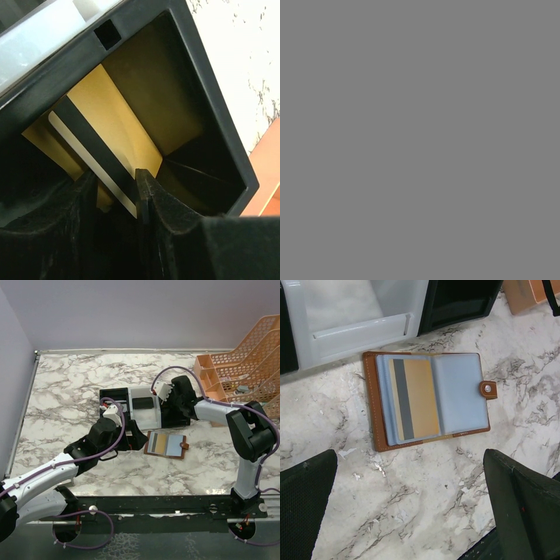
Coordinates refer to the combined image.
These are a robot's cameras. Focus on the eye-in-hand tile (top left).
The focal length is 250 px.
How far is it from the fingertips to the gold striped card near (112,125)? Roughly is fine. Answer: 0.03 m
